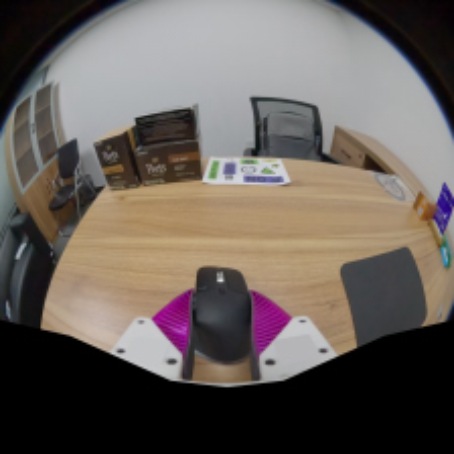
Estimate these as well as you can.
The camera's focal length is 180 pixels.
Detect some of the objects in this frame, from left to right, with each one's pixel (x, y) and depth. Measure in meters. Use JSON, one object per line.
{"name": "brown coffee box", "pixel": [114, 150], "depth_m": 0.311}
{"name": "brown coffee box", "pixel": [163, 161], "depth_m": 0.351}
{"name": "white sticker sheet", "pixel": [219, 171], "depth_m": 0.425}
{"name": "black office chair", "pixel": [284, 128], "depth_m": 0.737}
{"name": "wooden cabinet", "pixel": [345, 148], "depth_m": 0.937}

